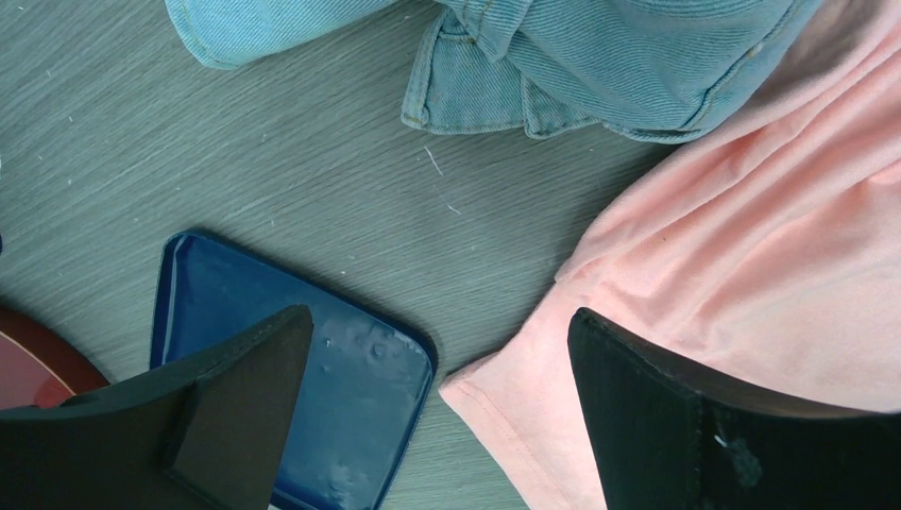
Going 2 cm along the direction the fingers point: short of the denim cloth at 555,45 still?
Yes.
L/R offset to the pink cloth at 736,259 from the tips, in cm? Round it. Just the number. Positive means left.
-13
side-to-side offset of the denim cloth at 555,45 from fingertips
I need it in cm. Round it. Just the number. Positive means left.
-4
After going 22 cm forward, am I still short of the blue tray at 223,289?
No.
